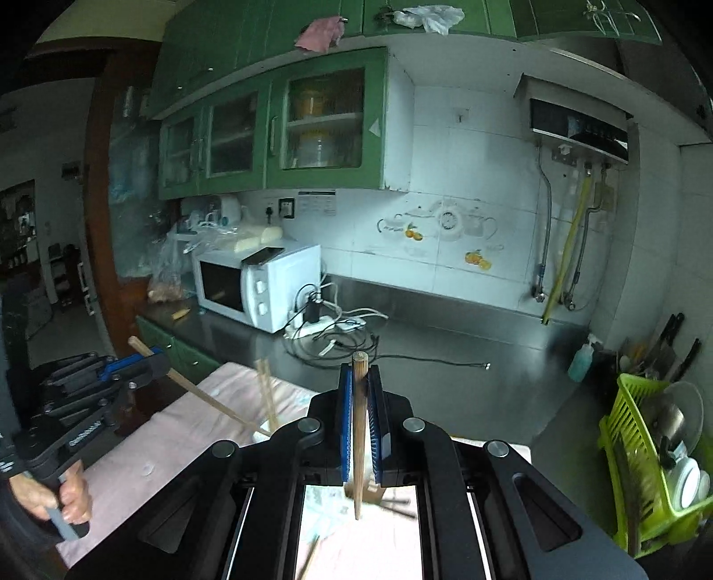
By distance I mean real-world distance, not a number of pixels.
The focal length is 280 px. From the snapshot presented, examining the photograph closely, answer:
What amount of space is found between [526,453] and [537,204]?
2.456ft

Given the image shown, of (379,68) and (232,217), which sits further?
(232,217)

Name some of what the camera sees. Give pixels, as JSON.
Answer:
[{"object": "matt wooden chopstick", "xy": [358, 428]}]

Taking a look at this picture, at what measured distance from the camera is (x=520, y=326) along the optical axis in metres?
0.88

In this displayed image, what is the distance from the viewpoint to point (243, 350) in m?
0.80

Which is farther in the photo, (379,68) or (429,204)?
(429,204)

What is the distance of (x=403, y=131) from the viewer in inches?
27.62

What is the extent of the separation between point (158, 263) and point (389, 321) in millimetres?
1083

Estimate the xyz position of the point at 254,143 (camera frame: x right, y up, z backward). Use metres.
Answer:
(-0.313, 0.494, -0.704)

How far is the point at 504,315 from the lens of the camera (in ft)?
2.92

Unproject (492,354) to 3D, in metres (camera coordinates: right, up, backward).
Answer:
(0.462, -0.171, -0.841)

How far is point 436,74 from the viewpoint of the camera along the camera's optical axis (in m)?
0.60

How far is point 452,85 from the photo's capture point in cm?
66.7

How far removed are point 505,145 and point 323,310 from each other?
0.86m

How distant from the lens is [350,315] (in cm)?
105.2

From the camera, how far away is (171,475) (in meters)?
0.35

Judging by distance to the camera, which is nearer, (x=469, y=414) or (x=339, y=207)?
(x=469, y=414)

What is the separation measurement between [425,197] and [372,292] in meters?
0.41
